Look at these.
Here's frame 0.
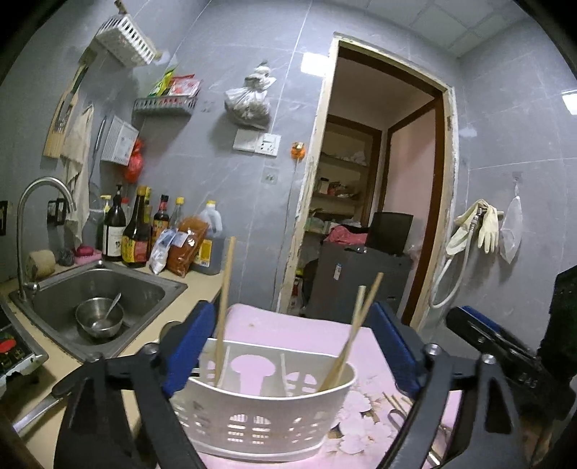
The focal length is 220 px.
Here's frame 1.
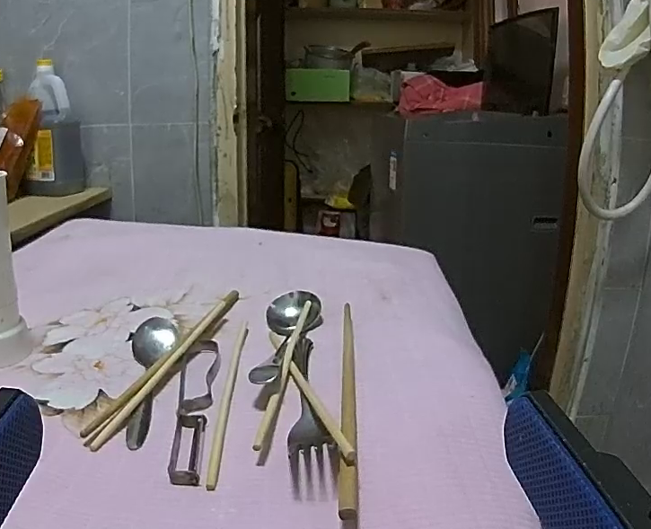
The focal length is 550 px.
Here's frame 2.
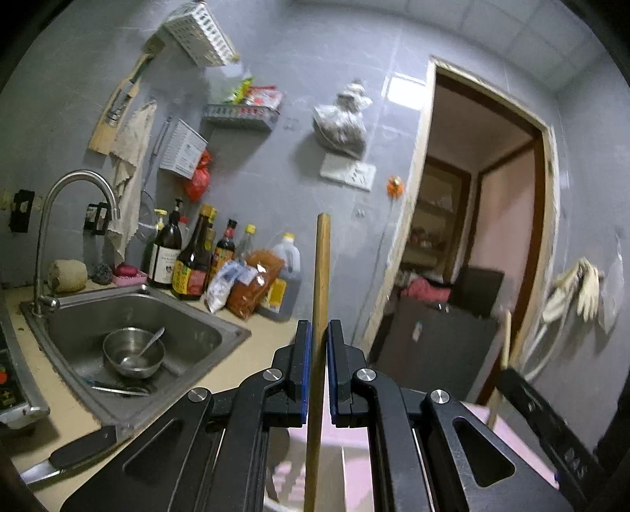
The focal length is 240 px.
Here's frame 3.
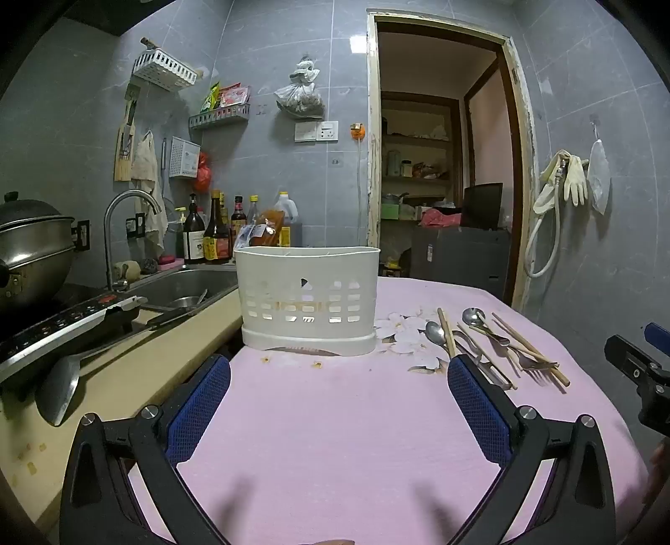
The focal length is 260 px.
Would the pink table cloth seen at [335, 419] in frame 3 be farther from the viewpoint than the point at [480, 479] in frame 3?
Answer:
Yes.
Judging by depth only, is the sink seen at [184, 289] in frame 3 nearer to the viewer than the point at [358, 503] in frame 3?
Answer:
No.
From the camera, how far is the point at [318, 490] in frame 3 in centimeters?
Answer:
13
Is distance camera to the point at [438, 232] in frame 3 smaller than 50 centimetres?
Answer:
No.
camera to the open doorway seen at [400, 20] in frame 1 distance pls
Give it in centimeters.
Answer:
209
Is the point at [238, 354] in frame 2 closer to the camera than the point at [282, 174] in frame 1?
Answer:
Yes.
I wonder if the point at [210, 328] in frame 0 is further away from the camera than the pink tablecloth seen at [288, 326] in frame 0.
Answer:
No.
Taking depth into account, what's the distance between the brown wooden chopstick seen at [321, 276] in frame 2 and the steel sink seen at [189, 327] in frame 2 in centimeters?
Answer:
51
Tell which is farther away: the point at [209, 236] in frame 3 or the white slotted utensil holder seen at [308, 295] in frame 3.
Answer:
point at [209, 236] in frame 3
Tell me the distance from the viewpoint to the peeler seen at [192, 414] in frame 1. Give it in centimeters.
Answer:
30
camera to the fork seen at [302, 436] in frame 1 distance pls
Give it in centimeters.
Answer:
28
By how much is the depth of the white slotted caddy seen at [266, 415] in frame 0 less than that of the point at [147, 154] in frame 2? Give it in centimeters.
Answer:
37
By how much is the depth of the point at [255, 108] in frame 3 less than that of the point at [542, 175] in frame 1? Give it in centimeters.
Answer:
47
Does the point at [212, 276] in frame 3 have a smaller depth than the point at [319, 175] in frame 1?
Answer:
Yes.
